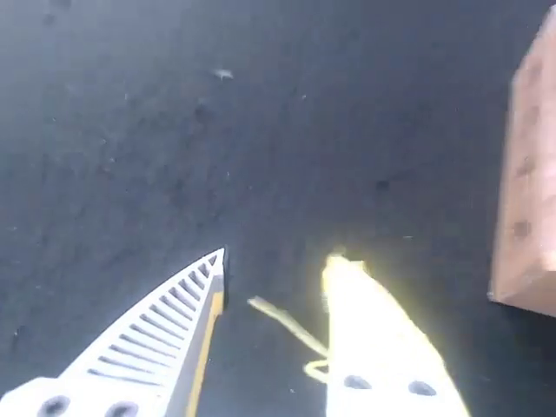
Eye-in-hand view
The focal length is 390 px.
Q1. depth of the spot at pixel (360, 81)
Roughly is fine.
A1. Roughly 29 centimeters from the viewpoint.

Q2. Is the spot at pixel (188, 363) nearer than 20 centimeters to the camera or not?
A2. yes

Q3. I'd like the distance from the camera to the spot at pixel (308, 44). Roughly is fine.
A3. Roughly 33 centimeters.

